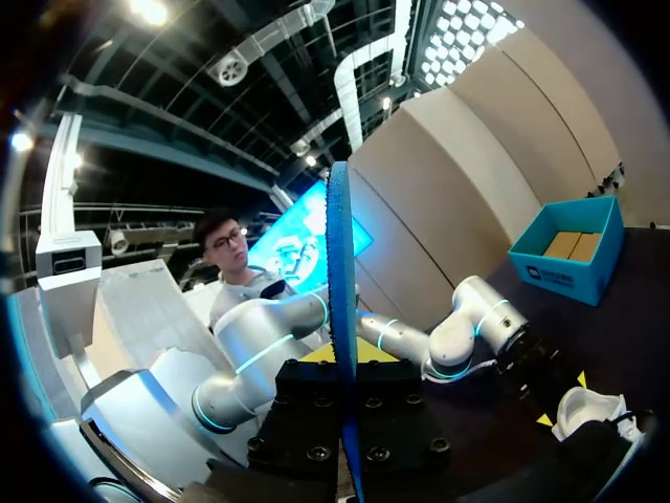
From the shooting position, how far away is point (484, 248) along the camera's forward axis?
163.0cm

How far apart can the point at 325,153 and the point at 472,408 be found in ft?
25.961

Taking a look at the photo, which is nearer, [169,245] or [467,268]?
[467,268]

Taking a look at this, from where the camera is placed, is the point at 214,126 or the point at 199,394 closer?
the point at 199,394

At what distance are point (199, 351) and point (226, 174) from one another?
195.77 inches

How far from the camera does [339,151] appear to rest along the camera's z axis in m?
7.642

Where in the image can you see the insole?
[340,263]

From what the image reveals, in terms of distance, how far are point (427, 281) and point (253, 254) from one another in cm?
161.4

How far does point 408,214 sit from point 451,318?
152.8cm

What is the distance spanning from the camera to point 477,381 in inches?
18.30

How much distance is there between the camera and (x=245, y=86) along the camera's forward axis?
3.486 m

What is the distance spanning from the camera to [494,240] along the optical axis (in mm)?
1541

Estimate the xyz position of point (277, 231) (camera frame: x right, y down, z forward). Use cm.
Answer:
(-59.7, -22.4, 176.8)

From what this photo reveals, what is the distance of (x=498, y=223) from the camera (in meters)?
1.453

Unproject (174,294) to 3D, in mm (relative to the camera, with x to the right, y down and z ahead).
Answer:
(-2023, 427, 1933)

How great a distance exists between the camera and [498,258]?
1593 mm

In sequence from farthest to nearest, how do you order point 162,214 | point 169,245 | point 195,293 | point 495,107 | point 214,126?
point 169,245, point 162,214, point 214,126, point 195,293, point 495,107

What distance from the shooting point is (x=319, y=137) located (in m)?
6.577
